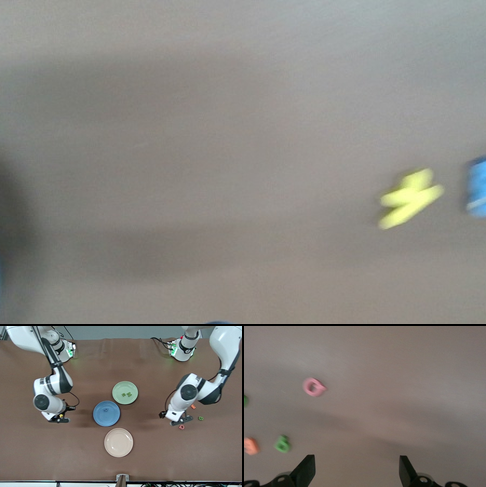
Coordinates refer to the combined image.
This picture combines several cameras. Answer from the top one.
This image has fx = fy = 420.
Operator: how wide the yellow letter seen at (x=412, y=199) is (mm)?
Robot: 21 mm
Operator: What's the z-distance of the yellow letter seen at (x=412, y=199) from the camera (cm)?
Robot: 25.4 cm
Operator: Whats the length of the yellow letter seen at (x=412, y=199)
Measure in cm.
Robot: 3.8 cm
